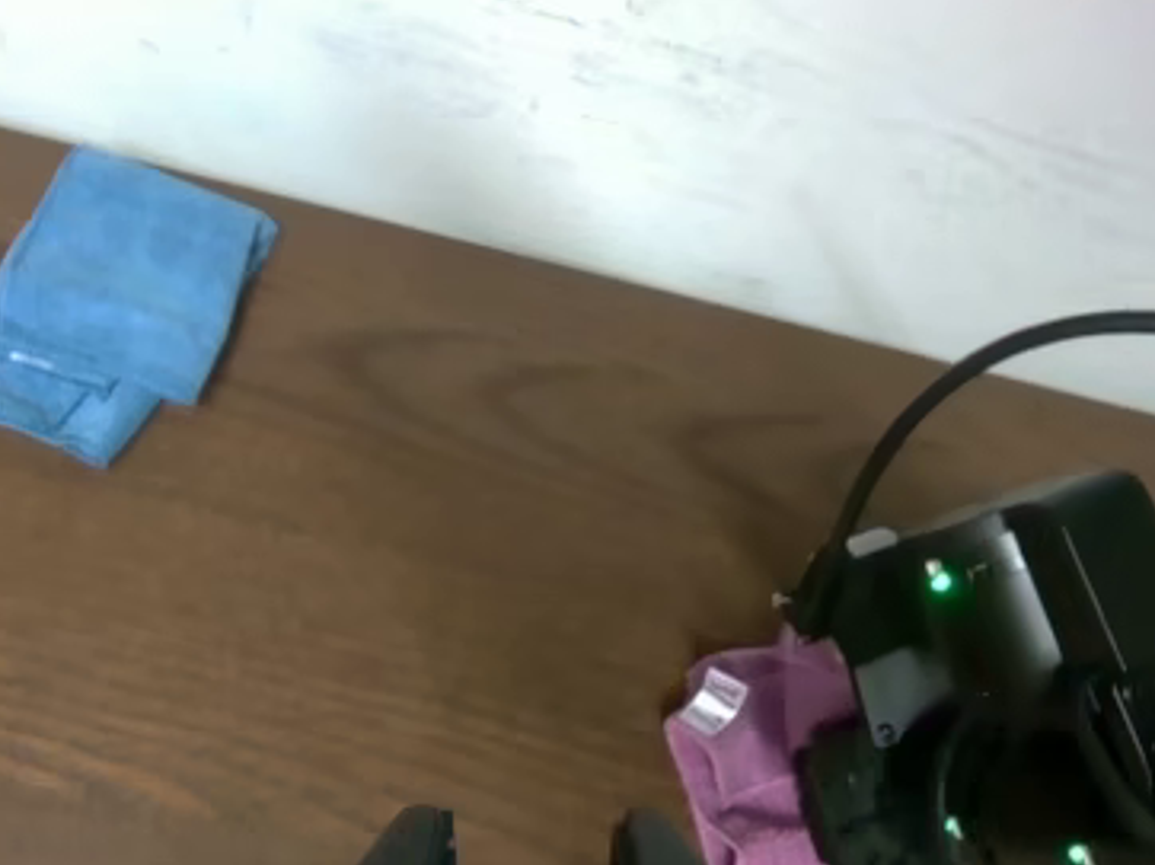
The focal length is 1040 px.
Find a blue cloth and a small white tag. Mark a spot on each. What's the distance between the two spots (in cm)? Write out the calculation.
Blue cloth: pixel (87, 330), depth: about 50.7 cm
Small white tag: pixel (713, 710), depth: about 49.0 cm
Difference across the image: about 35.4 cm
Depth difference = 50.7 - 49.0 = 1.7 cm
Straight-line distance = sqrt(difference across the image^2 + depth difference^2) = sqrt(35.4^2 + 1.7^2) = 35.4 cm
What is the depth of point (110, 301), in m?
0.513
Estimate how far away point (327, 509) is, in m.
0.536
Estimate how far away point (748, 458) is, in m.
0.611
